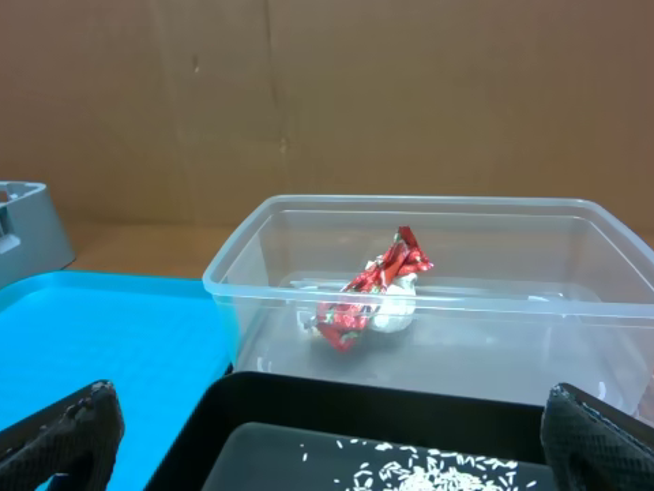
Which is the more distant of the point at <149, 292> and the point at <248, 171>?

The point at <248, 171>

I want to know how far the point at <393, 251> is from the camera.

408 millimeters

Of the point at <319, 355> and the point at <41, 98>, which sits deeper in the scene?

The point at <41, 98>

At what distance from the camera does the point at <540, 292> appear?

448 millimeters

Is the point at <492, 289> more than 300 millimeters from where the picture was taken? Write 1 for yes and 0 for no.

1

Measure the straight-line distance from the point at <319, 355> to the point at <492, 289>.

226 millimeters

